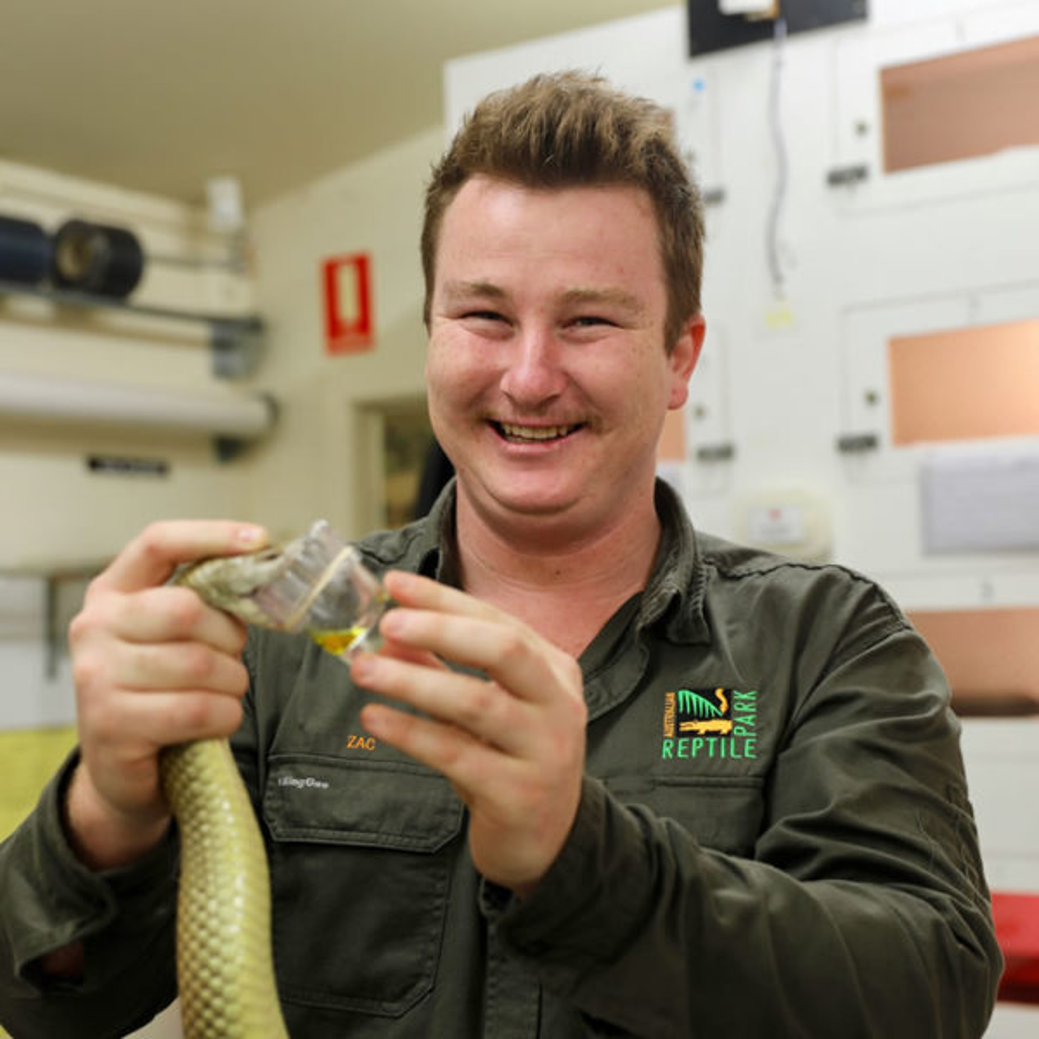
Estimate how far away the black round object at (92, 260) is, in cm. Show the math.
Edge pixels: (51, 259), (145, 259)
Physical span ~ 32.0 cm
Apparent span = 145 - 51 = 94 px
Focal length ~ 1290 px
Distance from the camera = focal length * physical span / apparent span = 1290 * 32.0 / 94 = 439.1 cm
